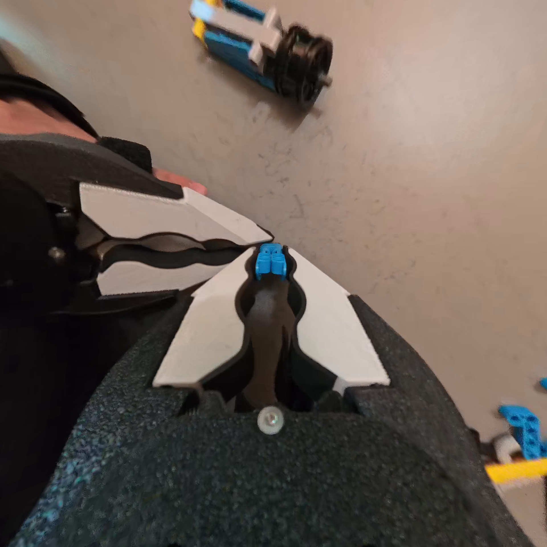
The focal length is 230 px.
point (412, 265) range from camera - 14.9cm
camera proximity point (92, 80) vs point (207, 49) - point (207, 49)
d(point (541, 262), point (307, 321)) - 15.2cm
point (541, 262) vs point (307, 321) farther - point (541, 262)
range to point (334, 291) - 9.6cm
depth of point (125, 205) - 10.5cm
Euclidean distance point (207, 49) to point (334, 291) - 18.4cm
